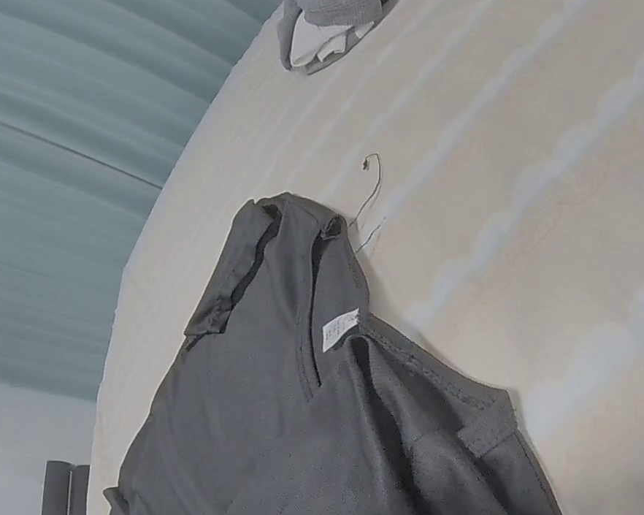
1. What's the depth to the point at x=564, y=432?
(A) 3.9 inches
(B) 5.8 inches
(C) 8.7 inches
(A) 3.9 inches
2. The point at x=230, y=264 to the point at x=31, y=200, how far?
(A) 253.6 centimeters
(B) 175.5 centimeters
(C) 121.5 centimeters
(B) 175.5 centimeters
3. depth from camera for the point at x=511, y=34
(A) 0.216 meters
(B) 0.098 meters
(A) 0.216 meters
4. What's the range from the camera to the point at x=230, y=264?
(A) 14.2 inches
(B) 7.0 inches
(A) 14.2 inches
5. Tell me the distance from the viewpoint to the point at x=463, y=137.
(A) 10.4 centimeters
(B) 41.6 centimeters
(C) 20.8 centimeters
(C) 20.8 centimeters
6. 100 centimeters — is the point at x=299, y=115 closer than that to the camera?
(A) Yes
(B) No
(A) Yes
